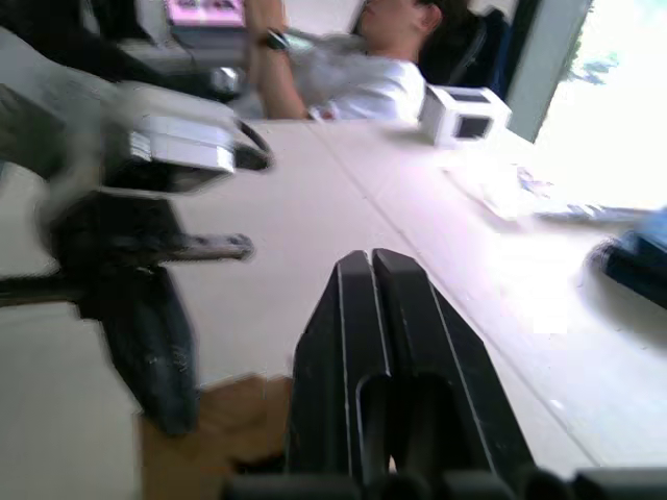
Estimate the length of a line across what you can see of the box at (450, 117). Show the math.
True size ≈ 13.3 cm
Edge pixels: (420, 116), (507, 120)
Size in pixels = √((507 − 420)² + (120 − 116)²) = 87 px
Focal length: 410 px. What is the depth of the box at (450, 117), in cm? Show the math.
Distance from the camera = focal length × true size / size in pixels = 410 × 13.3 / 87 = 62.7 cm
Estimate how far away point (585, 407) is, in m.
0.270
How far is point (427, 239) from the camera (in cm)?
41.7
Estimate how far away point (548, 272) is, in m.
0.396
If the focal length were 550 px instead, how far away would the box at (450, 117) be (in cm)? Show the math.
Distance from the camera = focal length × true size / size in pixels = 550 × 13.3 / 87 = 84.1 cm
